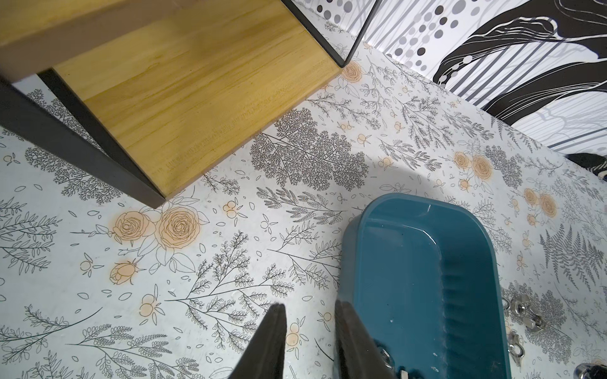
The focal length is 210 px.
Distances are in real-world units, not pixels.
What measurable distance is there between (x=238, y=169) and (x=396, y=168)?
21.2cm

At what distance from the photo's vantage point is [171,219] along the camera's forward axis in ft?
0.702

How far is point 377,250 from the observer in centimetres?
25.9

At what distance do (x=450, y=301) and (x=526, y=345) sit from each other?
0.146 m

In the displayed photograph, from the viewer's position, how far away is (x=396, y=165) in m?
0.302

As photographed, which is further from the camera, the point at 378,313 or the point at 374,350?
the point at 378,313

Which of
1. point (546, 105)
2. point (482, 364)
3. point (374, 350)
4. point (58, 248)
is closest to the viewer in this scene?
point (374, 350)

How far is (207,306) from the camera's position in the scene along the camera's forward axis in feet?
0.670

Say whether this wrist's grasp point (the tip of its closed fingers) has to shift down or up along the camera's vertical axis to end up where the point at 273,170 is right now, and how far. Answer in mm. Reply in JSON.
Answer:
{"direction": "up", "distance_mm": 73}

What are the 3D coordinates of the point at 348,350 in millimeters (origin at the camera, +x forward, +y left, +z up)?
(66, -13, -46)

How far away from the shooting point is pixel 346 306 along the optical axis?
0.088 m

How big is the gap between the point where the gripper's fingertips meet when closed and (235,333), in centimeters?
15.1

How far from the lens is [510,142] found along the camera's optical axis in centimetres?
37.9

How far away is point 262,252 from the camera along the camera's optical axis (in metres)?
0.229

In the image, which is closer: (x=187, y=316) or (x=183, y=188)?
(x=187, y=316)

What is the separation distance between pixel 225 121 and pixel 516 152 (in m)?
0.483

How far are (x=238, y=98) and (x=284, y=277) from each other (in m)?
0.199

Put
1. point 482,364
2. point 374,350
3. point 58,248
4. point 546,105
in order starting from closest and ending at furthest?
1. point 374,350
2. point 58,248
3. point 482,364
4. point 546,105

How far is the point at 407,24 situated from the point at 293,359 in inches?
17.65

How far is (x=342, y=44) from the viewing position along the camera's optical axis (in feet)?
1.083

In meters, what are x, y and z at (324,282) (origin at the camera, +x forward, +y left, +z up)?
(0.238, -0.020, -0.096)

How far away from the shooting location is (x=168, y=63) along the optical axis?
0.787ft

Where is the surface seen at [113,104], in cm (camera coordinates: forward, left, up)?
(21.5, 19.5, 8.2)

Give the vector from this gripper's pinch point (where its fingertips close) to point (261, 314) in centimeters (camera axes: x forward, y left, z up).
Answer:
(11.9, 4.6, -6.5)

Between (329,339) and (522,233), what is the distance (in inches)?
13.54

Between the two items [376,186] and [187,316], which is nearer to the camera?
[187,316]

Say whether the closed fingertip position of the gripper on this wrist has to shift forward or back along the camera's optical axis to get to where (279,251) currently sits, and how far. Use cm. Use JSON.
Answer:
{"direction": "forward", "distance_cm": 13.8}
